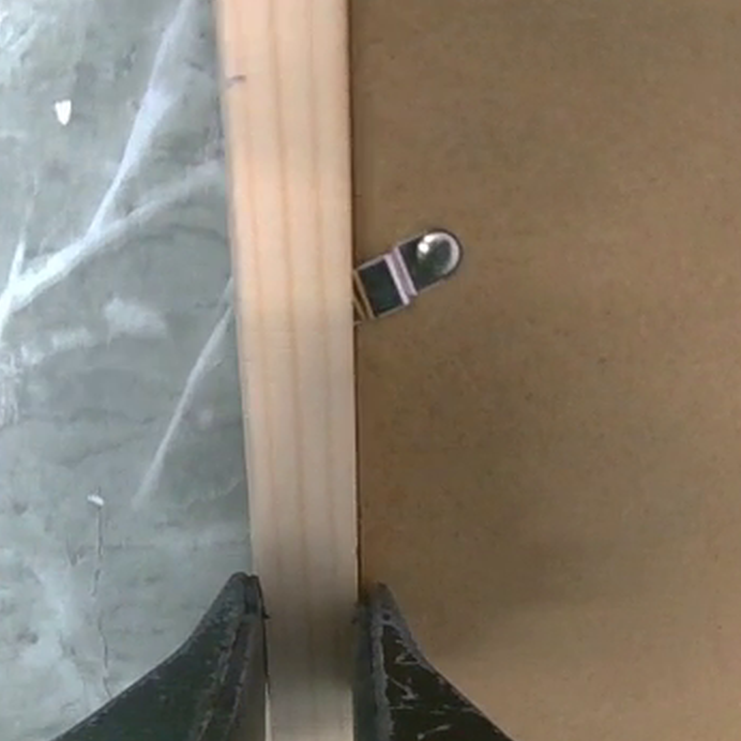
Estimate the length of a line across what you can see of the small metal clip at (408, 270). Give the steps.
True span ≈ 1.8 cm
Edge pixels: (356, 300), (459, 242)
Span in pixels = √((459 − 356)² + (300 − 242)²) = 118 px
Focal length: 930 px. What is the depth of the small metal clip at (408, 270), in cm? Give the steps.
Distance from the camera = focal length × true span / span in pixels = 930 × 1.8 / 118 = 14.2 cm
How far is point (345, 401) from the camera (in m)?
0.148
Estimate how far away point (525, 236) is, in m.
0.145
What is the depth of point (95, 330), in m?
0.137
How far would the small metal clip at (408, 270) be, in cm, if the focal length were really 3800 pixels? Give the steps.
Distance from the camera = focal length × true span / span in pixels = 3800 × 1.8 / 118 = 58.0 cm
